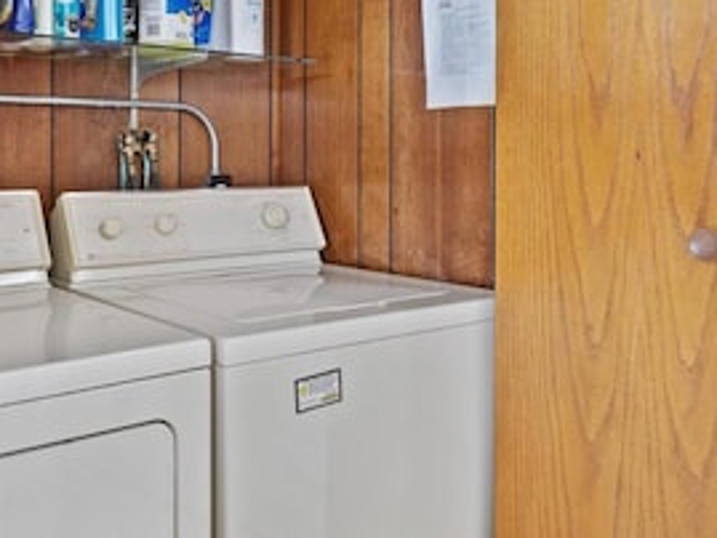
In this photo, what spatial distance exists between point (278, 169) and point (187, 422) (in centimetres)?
110

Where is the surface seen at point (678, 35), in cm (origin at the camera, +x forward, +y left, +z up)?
(131, -47, 35)

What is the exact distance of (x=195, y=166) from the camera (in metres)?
1.96

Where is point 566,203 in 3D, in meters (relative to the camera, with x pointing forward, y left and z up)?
(1.47, -0.34, 0.11)

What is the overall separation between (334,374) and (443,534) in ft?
1.34

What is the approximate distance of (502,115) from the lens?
1548 mm

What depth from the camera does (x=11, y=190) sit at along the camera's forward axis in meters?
1.62

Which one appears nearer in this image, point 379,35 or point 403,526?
point 403,526

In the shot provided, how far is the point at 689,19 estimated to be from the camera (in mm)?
1298

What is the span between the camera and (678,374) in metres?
1.39

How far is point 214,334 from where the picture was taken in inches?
46.1

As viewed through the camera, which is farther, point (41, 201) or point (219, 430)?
point (41, 201)

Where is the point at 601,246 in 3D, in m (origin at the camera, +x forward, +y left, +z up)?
(1.44, -0.38, 0.04)

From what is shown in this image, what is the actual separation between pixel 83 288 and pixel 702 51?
1091 mm

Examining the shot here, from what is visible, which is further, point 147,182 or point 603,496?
point 147,182

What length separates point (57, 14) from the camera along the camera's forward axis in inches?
60.5

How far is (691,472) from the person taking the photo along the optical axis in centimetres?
139

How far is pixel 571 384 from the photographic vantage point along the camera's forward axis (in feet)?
4.93

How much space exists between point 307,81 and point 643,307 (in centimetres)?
97

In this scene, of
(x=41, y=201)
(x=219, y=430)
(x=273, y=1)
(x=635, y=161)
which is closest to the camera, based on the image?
(x=219, y=430)

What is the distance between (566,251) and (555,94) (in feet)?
0.86

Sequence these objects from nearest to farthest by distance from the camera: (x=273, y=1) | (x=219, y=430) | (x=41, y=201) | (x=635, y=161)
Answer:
(x=219, y=430) → (x=635, y=161) → (x=41, y=201) → (x=273, y=1)

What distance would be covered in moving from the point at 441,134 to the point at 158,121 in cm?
65
